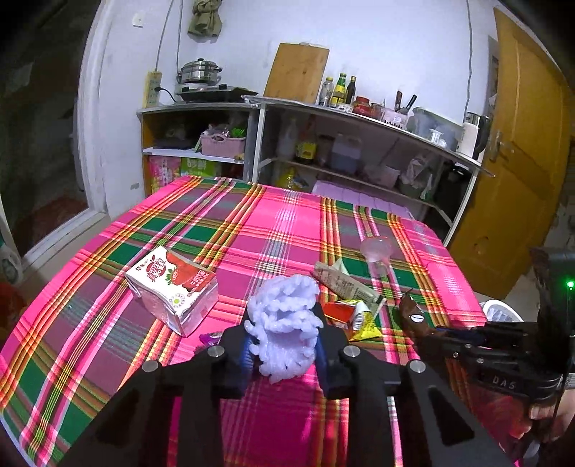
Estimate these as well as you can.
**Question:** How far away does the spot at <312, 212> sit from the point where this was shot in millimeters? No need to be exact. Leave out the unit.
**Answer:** 382

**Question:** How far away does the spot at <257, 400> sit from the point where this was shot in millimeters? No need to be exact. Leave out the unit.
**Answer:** 129

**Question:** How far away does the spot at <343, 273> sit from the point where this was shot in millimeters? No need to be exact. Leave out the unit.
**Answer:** 219

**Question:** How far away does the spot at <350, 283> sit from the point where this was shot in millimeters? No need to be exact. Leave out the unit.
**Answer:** 213

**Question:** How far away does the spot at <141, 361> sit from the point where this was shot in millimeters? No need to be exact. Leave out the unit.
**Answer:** 131

